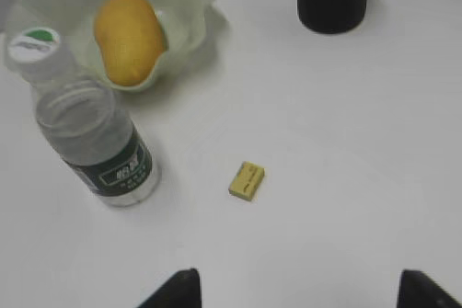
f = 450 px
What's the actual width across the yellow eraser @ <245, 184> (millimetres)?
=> 22mm
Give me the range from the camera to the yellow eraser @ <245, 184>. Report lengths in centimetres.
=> 40.0cm
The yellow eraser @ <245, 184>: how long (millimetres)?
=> 34mm
